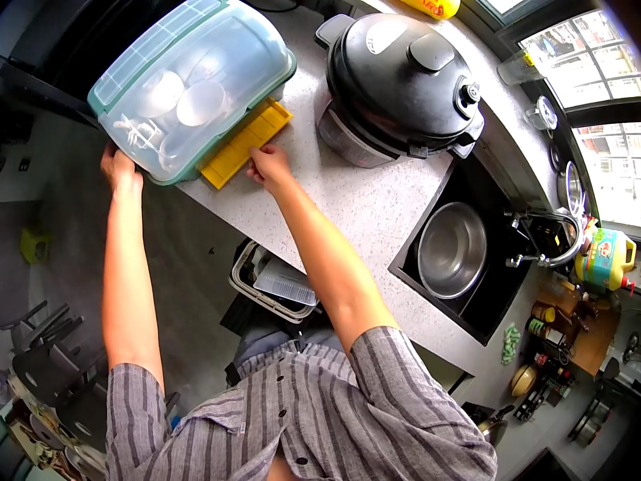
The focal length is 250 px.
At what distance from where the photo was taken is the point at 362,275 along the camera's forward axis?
337 millimetres

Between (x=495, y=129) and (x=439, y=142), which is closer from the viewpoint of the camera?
(x=439, y=142)

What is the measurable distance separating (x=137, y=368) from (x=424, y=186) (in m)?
0.704

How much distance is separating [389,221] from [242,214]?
1.152 feet

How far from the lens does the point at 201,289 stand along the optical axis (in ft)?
4.043

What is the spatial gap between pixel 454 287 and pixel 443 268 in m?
0.087

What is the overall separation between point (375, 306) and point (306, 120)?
0.444 metres

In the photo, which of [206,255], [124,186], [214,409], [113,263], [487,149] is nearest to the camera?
[214,409]

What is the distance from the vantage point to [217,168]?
1.629 feet

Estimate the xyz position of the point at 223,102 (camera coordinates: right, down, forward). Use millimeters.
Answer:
(-171, -252, 372)

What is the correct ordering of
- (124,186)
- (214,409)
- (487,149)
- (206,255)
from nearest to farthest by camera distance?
(214,409) < (124,186) < (487,149) < (206,255)

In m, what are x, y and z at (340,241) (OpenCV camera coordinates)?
(0.029, 0.001, 0.358)

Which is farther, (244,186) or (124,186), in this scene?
(244,186)

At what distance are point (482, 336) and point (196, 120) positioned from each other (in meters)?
1.105

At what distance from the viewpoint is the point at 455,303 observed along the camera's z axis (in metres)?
0.893

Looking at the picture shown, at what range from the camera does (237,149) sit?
1.632 feet

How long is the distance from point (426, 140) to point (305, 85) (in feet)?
1.145

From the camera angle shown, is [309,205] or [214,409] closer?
[214,409]

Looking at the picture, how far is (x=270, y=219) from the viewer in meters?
0.552

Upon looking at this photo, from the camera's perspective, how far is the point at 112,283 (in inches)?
9.81

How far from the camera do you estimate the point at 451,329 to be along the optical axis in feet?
2.250

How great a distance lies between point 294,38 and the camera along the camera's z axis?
479 millimetres

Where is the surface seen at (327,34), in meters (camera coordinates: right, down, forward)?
(0.020, -0.345, 0.308)
